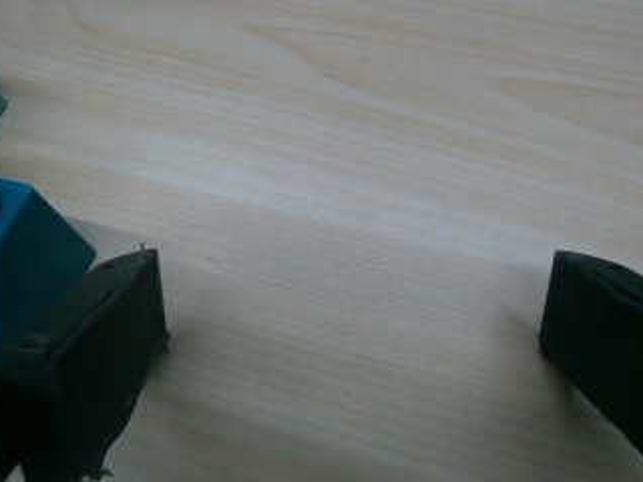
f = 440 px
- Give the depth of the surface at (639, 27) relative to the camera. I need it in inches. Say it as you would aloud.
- Six inches.
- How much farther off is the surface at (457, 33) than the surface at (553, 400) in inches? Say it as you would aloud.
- Two inches.
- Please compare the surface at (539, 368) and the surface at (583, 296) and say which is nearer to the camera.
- The surface at (583, 296).
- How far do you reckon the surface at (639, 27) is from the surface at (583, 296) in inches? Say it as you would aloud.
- Five inches.
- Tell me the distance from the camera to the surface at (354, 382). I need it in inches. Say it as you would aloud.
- Four inches.
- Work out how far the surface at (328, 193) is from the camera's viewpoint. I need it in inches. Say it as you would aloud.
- Five inches.
